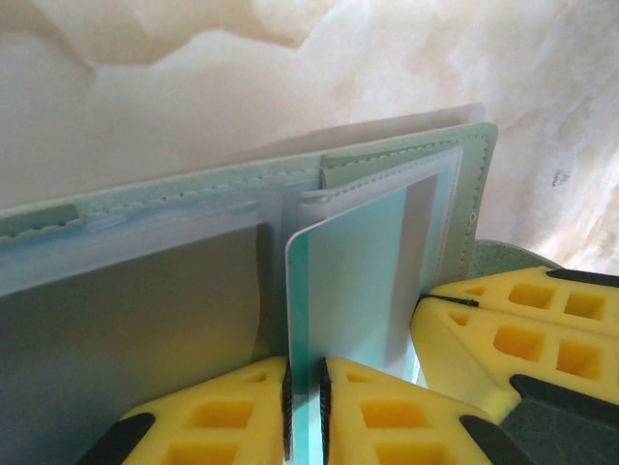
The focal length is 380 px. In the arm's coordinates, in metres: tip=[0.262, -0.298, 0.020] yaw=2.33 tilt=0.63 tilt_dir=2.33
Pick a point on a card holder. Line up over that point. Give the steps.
Card holder: pixel (194, 194)
Where the gripper would land: (306, 374)
Error right in the image ≈ -0.020 m
Error up in the image ≈ 0.049 m
Image right, in the arm's axes = (cos(yaw), sin(yaw)) = (cos(2.33), sin(2.33)) = (-0.688, 0.725)
Image up, in the arm's axes = (-sin(yaw), cos(yaw)) = (-0.725, -0.688)
Move = error right × image right + error up × image up = -0.020 × (-0.688, 0.725) + 0.049 × (-0.725, -0.688) = (-0.022, -0.048) m
Target = tip + move = (0.262, -0.298) + (-0.022, -0.048) = (0.240, -0.346) m
Distance to move = √((-0.022)² + (-0.048)²) = 0.053 m
Lined up before moving (within 0.02 m)? 0.053 ≥ 0.02, so no
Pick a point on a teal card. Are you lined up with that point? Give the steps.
Teal card: pixel (353, 281)
Where the gripper would land: (306, 374)
Error right in the image ≈ 0.014 m
Error up in the image ≈ 0.023 m
Image right, in the arm's axes = (cos(yaw), sin(yaw)) = (cos(2.33), sin(2.33)) = (-0.688, 0.725)
Image up, in the arm's axes = (-sin(yaw), cos(yaw)) = (-0.725, -0.688)
Move = error right × image right + error up × image up = 0.014 × (-0.688, 0.725) + 0.023 × (-0.725, -0.688) = (-0.026, -0.006) m
Target = tip + move = (0.262, -0.298) + (-0.026, -0.006) = (0.236, -0.304) m
Distance to move = √((-0.026)² + (-0.006)²) = 0.027 m
Lined up (within 0.02 m)? 0.027 ≥ 0.02, so no
